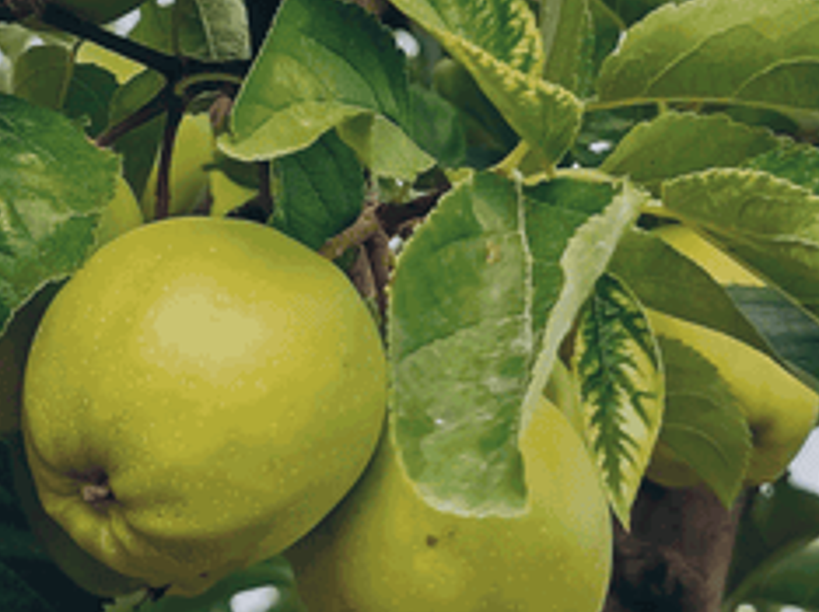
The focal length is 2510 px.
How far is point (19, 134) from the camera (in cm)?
56.6
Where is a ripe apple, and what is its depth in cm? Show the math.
Pixel: (201, 400)
Endpoints: (75, 540), (323, 260)
Span in the image = √((323 - 75)² + (540 - 260)²) = 374 px
Actual span ≈ 8.0 cm
Distance from the camera = focal length · actual span / span in the image = 2510 · 8.0 / 374 = 53.7 cm
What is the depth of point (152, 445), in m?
0.53
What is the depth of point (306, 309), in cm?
54.3
